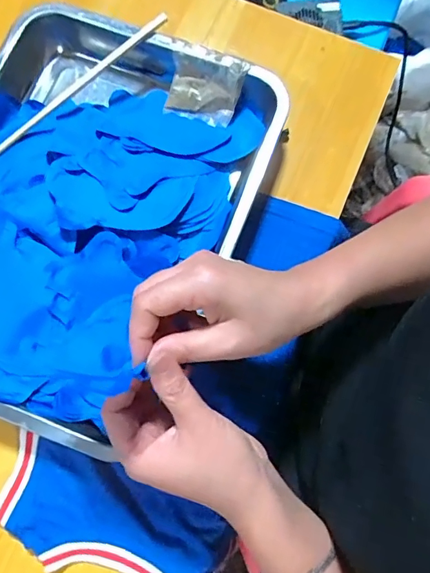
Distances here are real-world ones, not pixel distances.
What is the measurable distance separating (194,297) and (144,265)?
13.8 cm

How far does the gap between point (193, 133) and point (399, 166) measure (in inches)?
21.78

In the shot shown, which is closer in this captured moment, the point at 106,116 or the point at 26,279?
the point at 26,279

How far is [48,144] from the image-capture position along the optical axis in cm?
40.1

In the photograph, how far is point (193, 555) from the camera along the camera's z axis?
1.178ft

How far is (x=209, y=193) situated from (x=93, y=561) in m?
0.324

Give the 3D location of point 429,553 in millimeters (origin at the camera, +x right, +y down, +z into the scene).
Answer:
(133, 165, 273)

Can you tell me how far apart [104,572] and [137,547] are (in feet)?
0.104

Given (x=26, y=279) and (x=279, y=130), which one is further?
(x=279, y=130)

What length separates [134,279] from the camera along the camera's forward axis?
37.5 cm

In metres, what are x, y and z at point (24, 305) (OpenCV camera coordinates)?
(-0.150, 0.015, 0.348)

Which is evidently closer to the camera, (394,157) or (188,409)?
(188,409)

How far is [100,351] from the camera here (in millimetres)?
267

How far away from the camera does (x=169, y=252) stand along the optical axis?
0.388 m

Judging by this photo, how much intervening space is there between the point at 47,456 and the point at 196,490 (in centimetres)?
17.0

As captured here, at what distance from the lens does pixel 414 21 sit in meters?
1.131

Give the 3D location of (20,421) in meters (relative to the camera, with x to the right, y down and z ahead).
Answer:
(-0.148, 0.103, 0.336)

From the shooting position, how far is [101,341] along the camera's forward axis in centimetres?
27.0

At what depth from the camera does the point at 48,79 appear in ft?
1.517

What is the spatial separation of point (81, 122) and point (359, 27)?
419 millimetres

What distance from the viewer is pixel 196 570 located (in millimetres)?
360

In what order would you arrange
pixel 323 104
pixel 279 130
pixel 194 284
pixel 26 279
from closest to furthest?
pixel 194 284
pixel 26 279
pixel 279 130
pixel 323 104

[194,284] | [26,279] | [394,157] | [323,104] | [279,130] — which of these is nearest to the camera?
[194,284]
